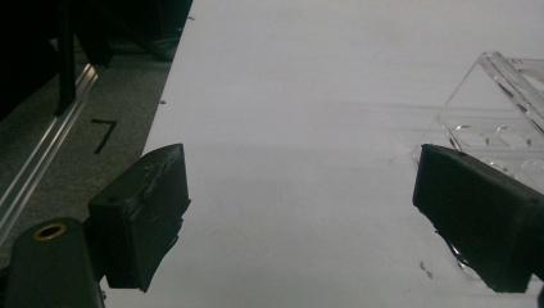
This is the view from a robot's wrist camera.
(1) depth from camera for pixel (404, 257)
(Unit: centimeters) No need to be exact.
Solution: approx. 14 centimeters
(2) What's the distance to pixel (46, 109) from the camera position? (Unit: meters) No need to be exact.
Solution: approx. 1.12 meters
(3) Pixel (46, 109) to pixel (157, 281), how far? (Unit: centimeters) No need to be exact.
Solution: approx. 134 centimeters
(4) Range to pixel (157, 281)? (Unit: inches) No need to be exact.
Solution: approx. 5 inches
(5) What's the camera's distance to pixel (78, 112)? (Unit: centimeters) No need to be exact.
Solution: approx. 113 centimeters
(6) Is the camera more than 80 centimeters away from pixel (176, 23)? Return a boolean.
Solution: true
